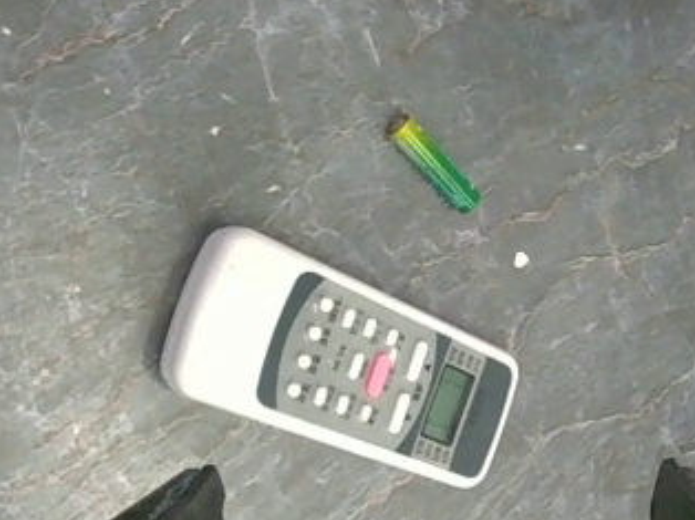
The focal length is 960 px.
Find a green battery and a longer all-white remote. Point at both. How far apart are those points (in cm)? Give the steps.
Green battery: at (408, 136), depth ≈ 32.6 cm
Longer all-white remote: at (310, 355), depth ≈ 30.3 cm
Difference in the image plane ≈ 8.1 cm
Depth difference = 32.6 - 30.3 = 2.3 cm
Total distance = sqrt(difference in the image plane^2 + depth difference^2) = sqrt(8.1^2 + 2.3^2) = 8.4 cm
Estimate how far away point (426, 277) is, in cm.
35.0
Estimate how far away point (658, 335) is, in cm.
44.0
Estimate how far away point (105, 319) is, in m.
0.277
